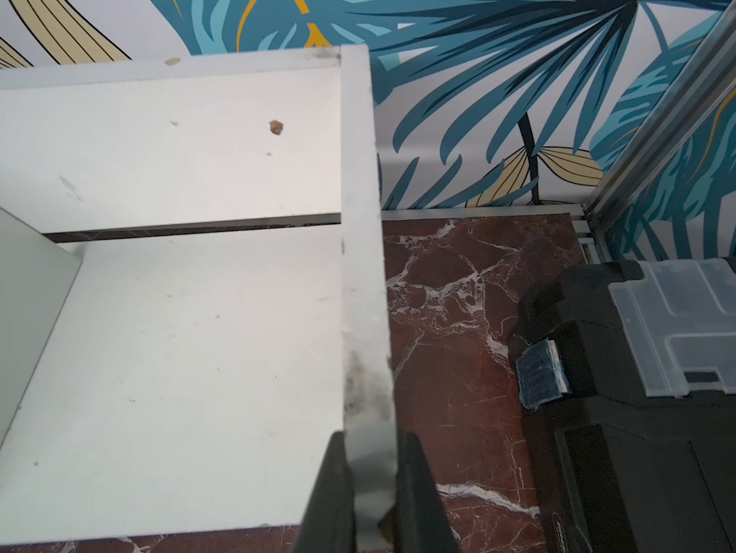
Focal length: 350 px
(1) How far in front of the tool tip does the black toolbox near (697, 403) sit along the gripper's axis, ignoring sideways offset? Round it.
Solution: 11 cm.
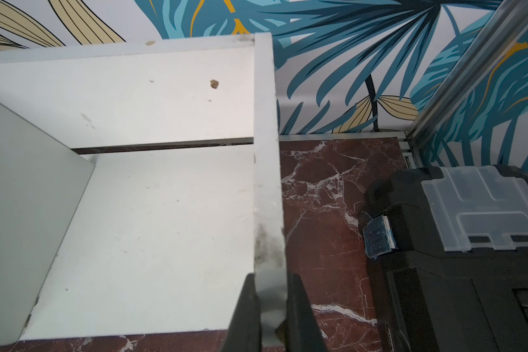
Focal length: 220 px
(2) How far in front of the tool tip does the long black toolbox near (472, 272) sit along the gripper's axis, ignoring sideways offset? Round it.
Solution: 10 cm.
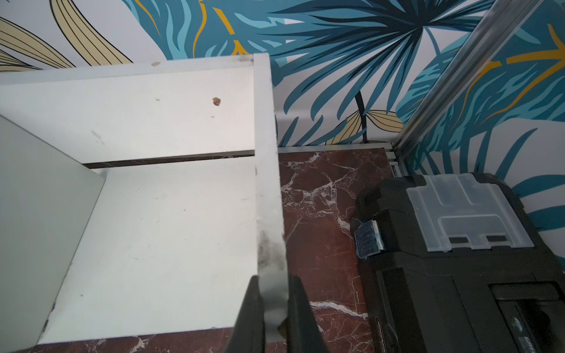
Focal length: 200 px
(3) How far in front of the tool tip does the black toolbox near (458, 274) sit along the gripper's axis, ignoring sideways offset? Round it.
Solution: 10 cm.
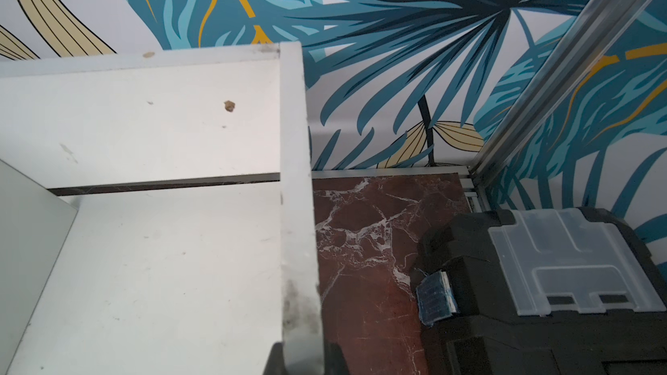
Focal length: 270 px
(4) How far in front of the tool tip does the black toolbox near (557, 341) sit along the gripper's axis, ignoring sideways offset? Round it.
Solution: 10 cm.
